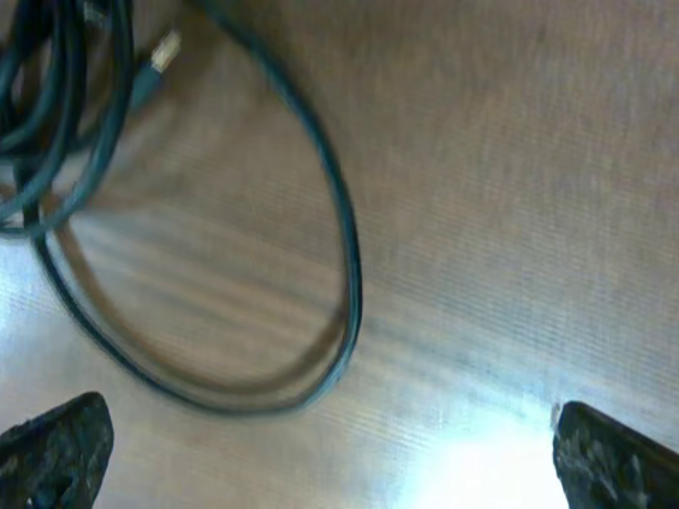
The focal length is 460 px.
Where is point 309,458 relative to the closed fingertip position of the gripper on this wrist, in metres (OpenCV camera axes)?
(-0.012, 0.052, 0.099)

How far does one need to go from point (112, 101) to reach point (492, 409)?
0.184 meters

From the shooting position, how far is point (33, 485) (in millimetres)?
70

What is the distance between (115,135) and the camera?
0.166 meters

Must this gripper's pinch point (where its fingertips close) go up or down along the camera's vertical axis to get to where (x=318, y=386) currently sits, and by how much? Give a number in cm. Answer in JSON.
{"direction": "down", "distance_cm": 1.9}

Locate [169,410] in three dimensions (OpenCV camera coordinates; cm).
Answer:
(-7.3, 6.7, 19.7)

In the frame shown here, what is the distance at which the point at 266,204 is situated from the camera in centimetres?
17.4

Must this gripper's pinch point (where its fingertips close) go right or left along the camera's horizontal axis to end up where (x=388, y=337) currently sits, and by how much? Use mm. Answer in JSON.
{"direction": "right", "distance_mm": 20}

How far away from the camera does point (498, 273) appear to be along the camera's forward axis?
169 mm

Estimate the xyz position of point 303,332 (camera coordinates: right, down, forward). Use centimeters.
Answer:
(-1.4, 3.1, 18.3)

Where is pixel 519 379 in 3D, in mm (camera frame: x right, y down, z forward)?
(69, 48, 177)

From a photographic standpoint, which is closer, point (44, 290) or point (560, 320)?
point (560, 320)

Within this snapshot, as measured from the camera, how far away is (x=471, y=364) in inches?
6.98

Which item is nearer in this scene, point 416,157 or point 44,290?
point 416,157

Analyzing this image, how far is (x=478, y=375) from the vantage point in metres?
0.178

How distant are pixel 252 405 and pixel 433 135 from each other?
130 mm

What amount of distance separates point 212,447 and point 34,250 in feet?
0.366

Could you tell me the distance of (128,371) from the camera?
19.4 cm

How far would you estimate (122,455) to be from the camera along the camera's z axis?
0.671 ft

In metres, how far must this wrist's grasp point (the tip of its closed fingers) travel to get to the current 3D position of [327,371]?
0.090

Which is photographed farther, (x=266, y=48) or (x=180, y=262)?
(x=180, y=262)

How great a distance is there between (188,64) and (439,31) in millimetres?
90

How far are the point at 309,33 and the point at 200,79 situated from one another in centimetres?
4.3

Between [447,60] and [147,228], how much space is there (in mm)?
128

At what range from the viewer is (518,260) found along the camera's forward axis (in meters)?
0.168
